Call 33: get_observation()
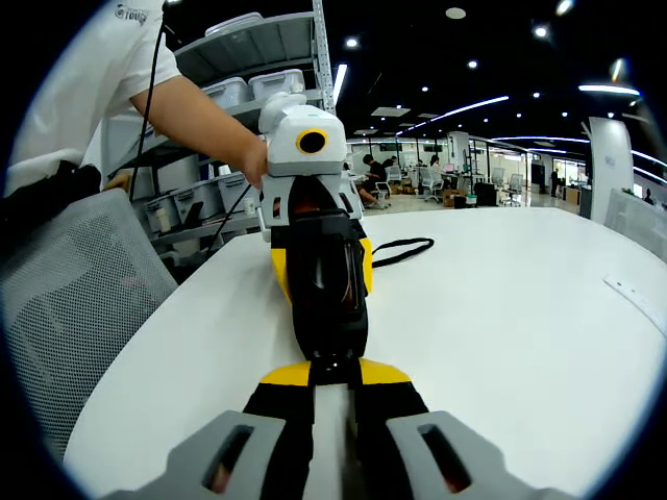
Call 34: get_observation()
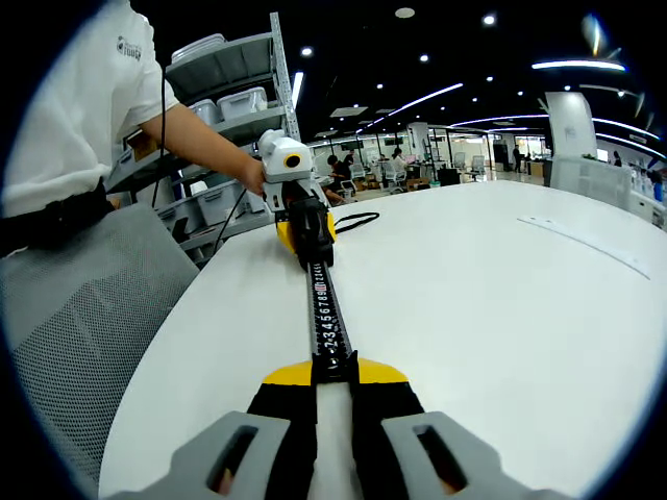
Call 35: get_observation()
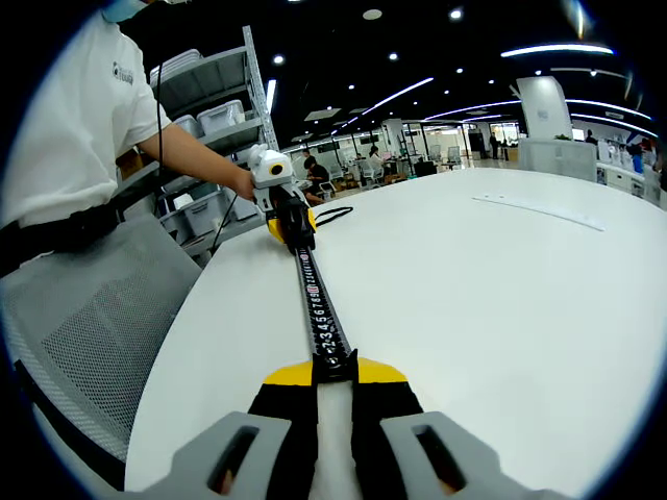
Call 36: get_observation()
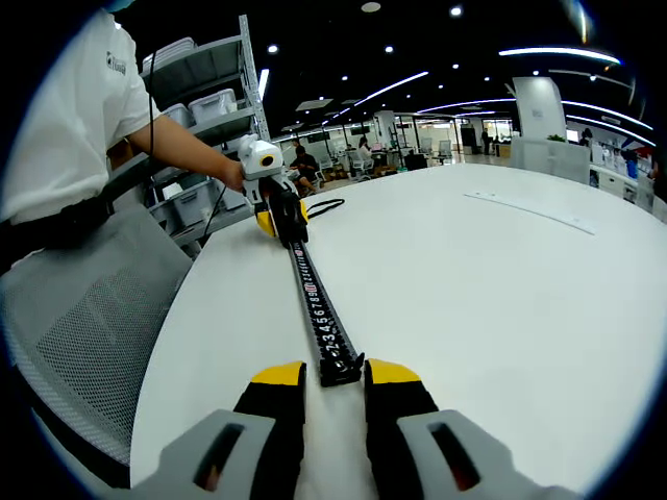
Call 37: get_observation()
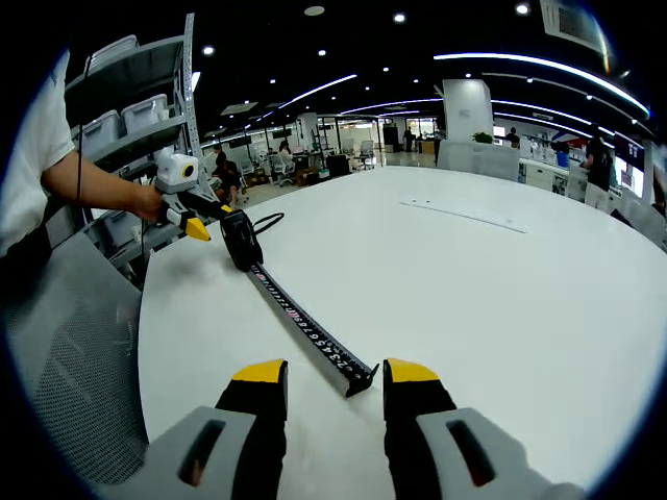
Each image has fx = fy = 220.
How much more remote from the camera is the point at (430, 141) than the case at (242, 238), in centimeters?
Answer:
Roughly 470.3 centimeters.
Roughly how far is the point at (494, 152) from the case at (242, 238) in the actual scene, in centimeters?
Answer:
My estimate is 107.6 centimeters.
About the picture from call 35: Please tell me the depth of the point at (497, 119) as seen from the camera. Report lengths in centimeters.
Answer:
Looks like 424.9 centimeters.
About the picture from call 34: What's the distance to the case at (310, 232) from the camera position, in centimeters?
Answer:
It's 25.5 centimeters away.
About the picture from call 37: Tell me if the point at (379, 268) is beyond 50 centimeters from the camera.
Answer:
no
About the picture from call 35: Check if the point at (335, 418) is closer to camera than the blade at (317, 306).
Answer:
yes
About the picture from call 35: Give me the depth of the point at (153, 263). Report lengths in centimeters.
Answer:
About 28.2 centimeters from the camera.
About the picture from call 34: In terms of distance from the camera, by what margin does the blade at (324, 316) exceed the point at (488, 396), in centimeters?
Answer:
The blade at (324, 316) is farther by 8.2 centimeters.
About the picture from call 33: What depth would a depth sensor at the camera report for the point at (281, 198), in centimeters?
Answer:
The depth is 20.0 centimeters.
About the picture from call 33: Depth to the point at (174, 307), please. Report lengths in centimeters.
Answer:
Around 20.2 centimeters.
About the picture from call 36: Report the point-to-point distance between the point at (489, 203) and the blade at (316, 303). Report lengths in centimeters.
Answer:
It's about 37.3 centimeters.
